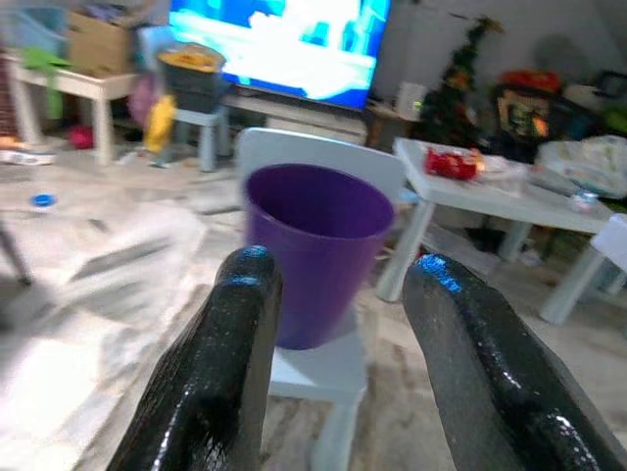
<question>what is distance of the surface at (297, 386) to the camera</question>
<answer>746 millimeters</answer>
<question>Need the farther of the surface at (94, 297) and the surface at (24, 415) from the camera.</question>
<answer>the surface at (94, 297)</answer>
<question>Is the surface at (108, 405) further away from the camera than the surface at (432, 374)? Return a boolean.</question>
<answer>true</answer>
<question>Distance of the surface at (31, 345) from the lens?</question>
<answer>1004 millimeters</answer>
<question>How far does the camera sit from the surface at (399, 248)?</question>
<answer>1337 millimeters</answer>
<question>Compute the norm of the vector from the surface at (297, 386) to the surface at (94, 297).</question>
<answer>766 millimeters</answer>
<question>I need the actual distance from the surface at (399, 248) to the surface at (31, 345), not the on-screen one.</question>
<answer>1081 millimeters</answer>
